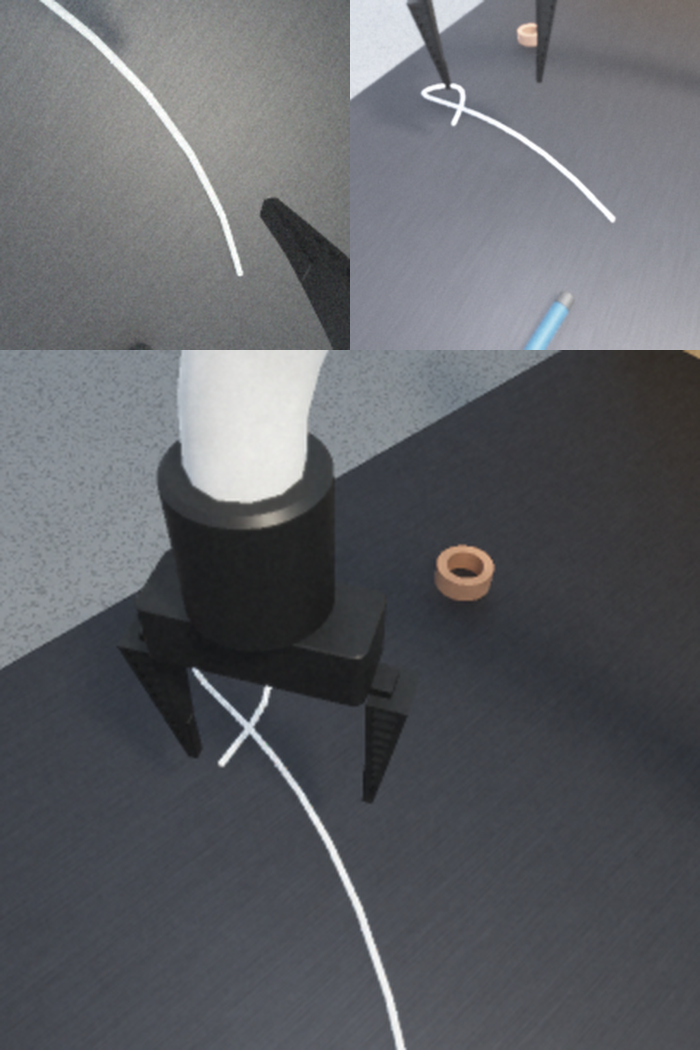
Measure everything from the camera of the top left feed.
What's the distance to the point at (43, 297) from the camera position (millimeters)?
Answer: 279 mm.
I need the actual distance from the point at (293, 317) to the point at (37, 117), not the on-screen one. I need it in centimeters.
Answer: 33.5 cm.
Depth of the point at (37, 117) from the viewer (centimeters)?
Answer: 20.6 cm.
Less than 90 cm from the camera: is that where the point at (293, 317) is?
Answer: Yes.
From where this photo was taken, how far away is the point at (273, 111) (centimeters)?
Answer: 25.2 cm.
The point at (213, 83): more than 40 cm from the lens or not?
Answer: No.
